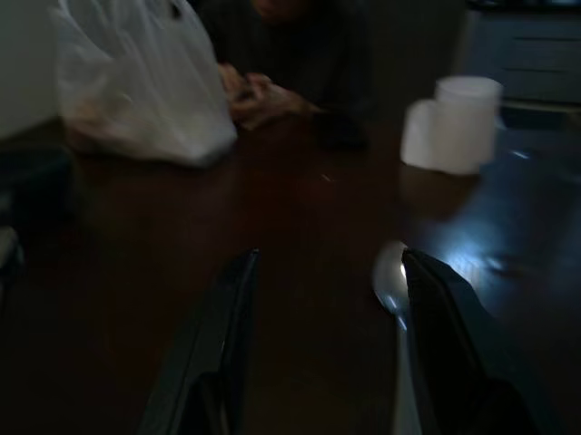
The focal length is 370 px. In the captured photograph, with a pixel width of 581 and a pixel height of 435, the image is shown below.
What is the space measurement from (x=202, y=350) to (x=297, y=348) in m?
0.193

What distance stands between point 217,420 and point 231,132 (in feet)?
1.655

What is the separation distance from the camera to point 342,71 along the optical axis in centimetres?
82.8

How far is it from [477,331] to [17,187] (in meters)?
0.405

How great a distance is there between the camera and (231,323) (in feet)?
0.247

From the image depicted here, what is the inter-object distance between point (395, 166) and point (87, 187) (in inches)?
16.14

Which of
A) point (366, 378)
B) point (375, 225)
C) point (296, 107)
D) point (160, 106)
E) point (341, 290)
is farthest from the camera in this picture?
point (296, 107)

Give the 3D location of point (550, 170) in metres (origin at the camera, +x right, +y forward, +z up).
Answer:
(0.361, 0.510, 0.059)

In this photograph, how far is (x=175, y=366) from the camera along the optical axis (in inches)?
2.64

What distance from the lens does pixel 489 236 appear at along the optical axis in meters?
0.371

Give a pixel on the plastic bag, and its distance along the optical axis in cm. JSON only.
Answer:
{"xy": [135, 82], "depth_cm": 45.1}

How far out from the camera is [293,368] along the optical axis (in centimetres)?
23.6

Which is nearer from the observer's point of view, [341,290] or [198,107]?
[341,290]

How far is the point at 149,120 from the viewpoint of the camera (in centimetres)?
47.7

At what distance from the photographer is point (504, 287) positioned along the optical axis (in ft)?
0.996

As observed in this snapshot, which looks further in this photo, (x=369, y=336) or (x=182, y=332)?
(x=369, y=336)

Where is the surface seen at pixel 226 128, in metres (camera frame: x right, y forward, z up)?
(-0.093, 0.527, 0.122)

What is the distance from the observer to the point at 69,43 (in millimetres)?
489
